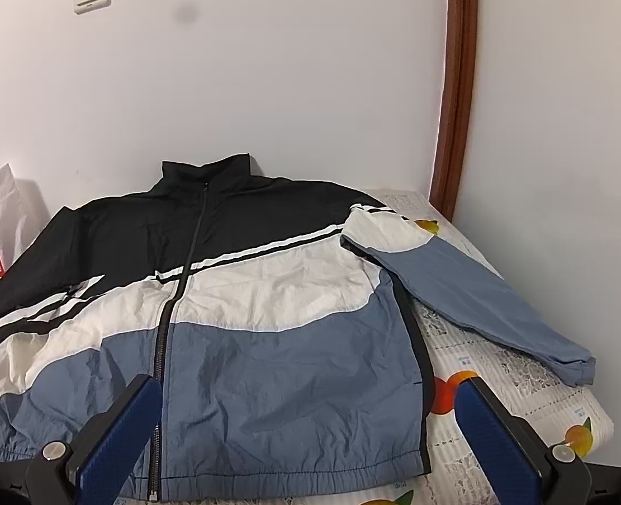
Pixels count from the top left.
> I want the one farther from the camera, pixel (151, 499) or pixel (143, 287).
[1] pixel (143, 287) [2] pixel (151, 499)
1
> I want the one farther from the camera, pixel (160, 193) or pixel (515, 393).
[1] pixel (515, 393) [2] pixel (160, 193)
2
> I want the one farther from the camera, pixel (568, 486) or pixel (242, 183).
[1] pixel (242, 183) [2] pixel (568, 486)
1
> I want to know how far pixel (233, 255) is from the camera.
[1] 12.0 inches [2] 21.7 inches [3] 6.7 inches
2
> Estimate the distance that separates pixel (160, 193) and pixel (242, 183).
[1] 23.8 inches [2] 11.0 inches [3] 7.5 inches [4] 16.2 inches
3
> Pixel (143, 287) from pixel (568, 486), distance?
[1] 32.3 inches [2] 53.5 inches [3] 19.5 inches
3
